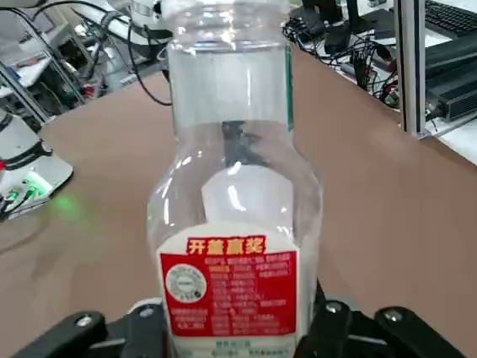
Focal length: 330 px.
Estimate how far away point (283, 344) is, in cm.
10.2
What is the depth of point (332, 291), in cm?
52.3
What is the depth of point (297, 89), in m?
1.059
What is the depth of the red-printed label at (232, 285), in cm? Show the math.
True size ≈ 3.9 cm
Edge pixels: (165, 287), (295, 285)
Size in the image = √((295 − 165)² + (287 − 285)²) = 130 px
Distance = focal length × true size / size in the image = 330 × 3.9 / 130 = 9.9 cm
